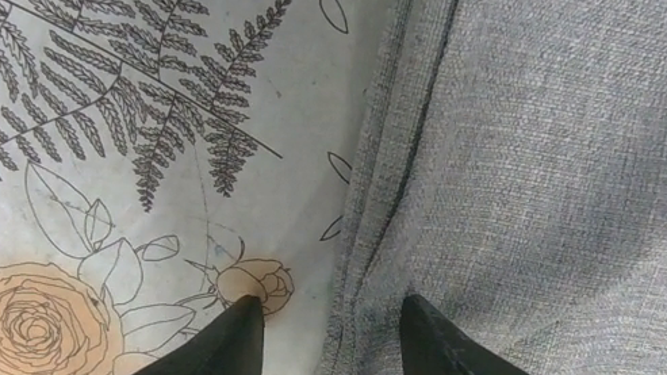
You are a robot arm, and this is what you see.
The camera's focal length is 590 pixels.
The grey cloth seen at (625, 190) sits 3.1 in from the gripper's fingertips.
